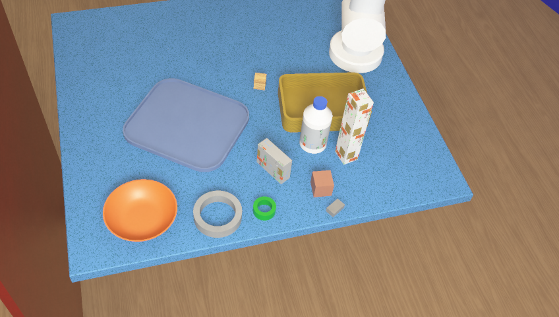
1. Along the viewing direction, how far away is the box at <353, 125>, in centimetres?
130 cm
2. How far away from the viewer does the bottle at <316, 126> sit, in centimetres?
135 cm
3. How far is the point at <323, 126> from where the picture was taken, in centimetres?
135 cm
